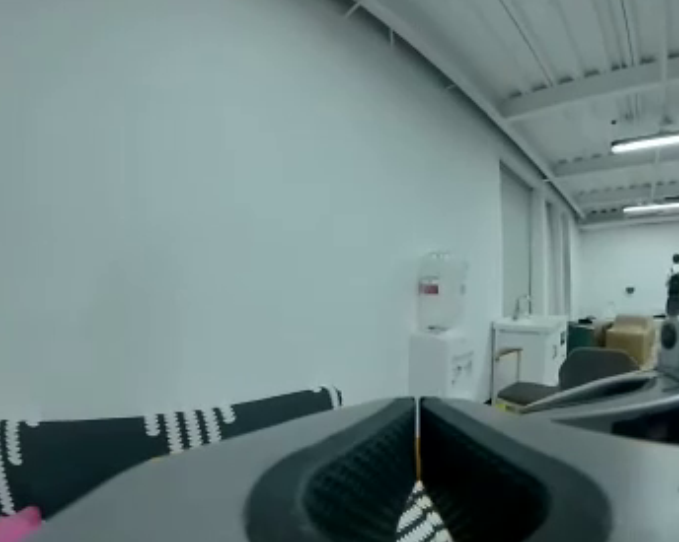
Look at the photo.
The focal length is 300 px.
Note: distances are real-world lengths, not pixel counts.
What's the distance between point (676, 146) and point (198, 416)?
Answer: 5.04 m
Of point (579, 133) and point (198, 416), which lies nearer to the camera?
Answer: point (198, 416)
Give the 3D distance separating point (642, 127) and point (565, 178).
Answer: 1.37 m
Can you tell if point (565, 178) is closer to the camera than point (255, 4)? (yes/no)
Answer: no
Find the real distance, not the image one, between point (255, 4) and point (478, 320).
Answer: 2.53 m
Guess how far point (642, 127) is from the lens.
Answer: 1.97 m
